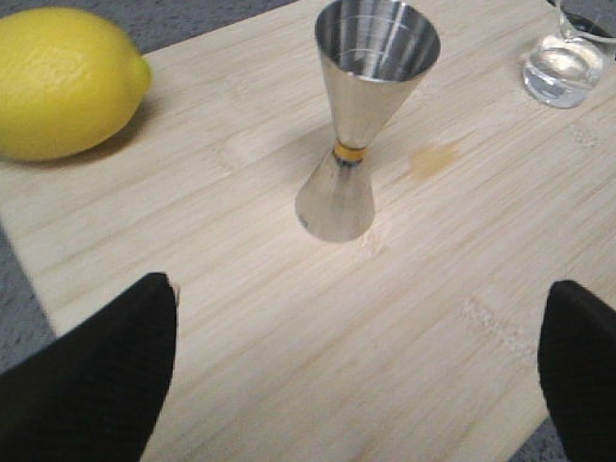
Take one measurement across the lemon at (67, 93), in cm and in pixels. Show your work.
Physical span ≈ 6.8 cm
Endpoints: (67, 7), (67, 156)
Apparent span = 156 - 7 = 149 px
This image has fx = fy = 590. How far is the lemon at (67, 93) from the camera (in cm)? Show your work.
Depth = focal length * physical span / apparent span = 590 * 6.8 / 149 = 26.9 cm
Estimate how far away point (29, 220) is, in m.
0.271
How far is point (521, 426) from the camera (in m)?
0.252
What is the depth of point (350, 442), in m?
0.237
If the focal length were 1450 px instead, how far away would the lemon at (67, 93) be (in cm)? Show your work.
Depth = focal length * physical span / apparent span = 1450 * 6.8 / 149 = 66.2 cm
